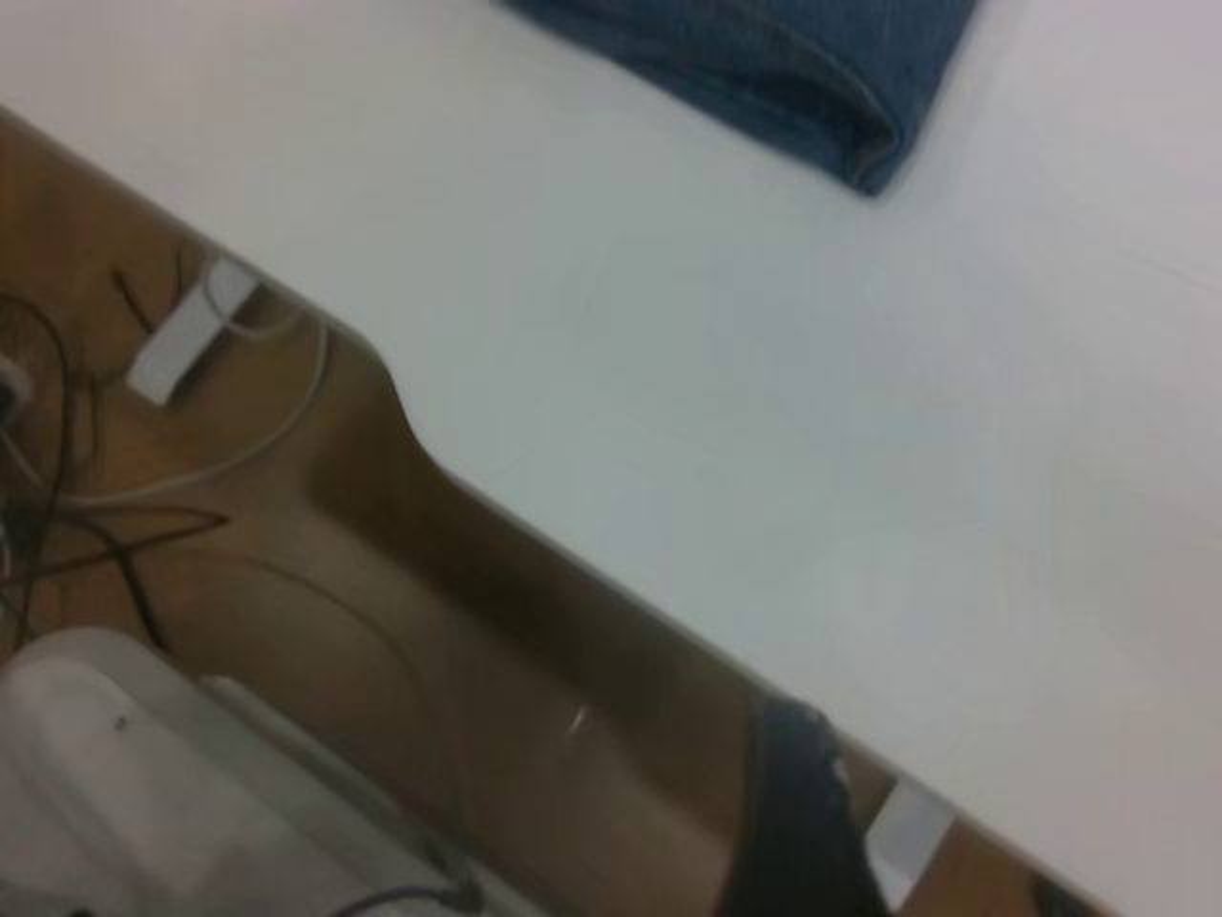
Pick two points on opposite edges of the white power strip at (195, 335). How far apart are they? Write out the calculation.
Actual size ≈ 7.2 cm
Endpoints: (168, 314), (211, 347)
Size in pixels = √((211 - 168)² + (347 - 314)²) = 54 px
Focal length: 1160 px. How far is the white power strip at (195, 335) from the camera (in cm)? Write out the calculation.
Distance = focal length · actual size / size in pixels = 1160 · 7.2 / 54 = 154.7 cm
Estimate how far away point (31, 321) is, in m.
1.522
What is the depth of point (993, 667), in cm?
36.9
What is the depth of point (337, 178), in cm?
44.5
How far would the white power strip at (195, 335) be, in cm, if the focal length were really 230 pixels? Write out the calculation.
Distance = focal length · actual size / size in pixels = 230 · 7.2 / 54 = 30.7 cm
